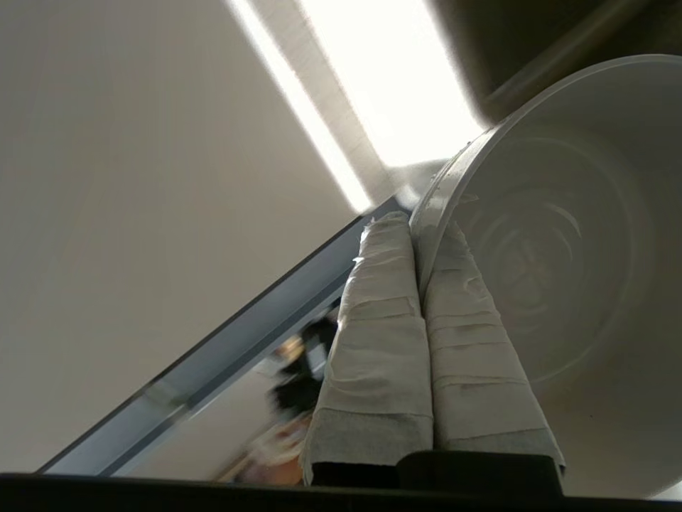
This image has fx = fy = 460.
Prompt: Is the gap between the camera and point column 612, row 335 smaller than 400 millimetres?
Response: Yes.

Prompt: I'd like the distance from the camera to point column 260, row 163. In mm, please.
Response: 443 millimetres.

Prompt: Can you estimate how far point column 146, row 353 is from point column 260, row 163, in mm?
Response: 210 millimetres.

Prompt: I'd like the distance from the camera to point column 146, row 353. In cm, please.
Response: 44 centimetres.

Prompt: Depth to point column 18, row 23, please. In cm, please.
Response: 32 centimetres.

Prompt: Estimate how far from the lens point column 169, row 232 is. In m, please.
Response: 0.41 metres.

